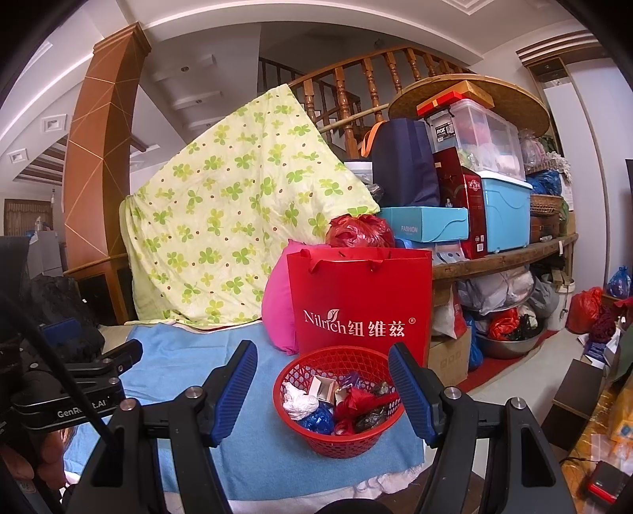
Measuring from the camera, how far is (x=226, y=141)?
1.212m

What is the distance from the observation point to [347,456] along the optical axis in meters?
0.359

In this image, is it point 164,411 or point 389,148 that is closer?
point 164,411

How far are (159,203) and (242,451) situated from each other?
1.376 meters

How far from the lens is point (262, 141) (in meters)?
1.163

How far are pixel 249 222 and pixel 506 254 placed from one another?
4.256ft

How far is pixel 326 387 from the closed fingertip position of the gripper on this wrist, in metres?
0.352

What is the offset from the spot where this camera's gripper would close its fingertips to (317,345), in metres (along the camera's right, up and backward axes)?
(-0.010, -0.137, -0.478)

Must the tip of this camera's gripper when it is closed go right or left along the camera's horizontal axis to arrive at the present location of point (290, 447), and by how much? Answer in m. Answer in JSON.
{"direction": "left", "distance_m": 0.062}

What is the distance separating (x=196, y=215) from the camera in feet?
4.008

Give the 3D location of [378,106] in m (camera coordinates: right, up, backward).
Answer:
(0.424, 1.256, -1.417)

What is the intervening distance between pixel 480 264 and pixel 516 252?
30.9 cm

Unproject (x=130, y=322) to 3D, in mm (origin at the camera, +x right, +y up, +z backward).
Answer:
(-1023, -238, -994)

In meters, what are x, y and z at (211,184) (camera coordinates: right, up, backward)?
(-0.631, 0.544, -1.223)

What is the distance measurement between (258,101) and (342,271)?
55.32 inches

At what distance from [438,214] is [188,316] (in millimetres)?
1191

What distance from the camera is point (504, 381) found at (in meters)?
0.878

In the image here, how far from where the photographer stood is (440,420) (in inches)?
2.88

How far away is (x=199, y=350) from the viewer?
2.715 ft

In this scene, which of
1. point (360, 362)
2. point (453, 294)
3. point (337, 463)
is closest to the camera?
point (337, 463)

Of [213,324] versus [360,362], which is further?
[213,324]

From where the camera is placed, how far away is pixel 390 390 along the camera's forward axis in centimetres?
41.8

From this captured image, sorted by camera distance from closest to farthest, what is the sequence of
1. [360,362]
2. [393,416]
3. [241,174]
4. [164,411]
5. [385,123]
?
1. [164,411]
2. [393,416]
3. [360,362]
4. [385,123]
5. [241,174]

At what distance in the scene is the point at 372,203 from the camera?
845 millimetres

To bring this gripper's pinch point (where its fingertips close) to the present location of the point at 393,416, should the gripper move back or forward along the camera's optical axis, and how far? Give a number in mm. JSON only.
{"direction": "forward", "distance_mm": 186}

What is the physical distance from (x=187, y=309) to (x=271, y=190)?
2.397 feet

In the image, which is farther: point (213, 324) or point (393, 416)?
point (213, 324)
